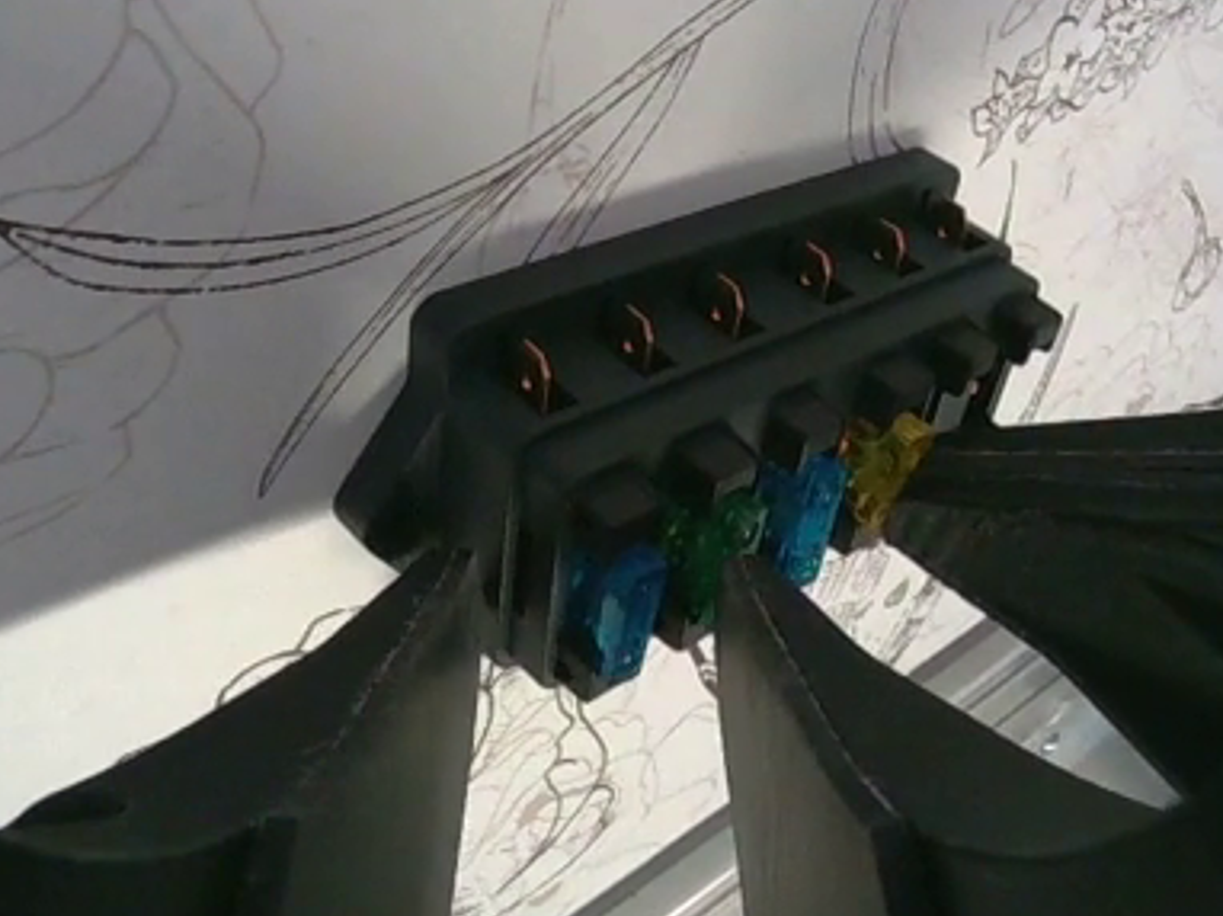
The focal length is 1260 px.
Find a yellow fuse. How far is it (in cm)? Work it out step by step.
Position in the image: (882, 459)
Endpoints: (851, 503), (905, 415)
Apparent size = √((905 - 851)² + (503 - 415)²) = 103 px
Real size ≈ 1.4 cm
Distance from the camera = focal length × real size / apparent size = 1260 × 1.4 / 103 = 17.1 cm
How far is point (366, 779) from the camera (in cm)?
8.4
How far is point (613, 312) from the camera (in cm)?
15.2
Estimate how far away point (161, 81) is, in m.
0.110
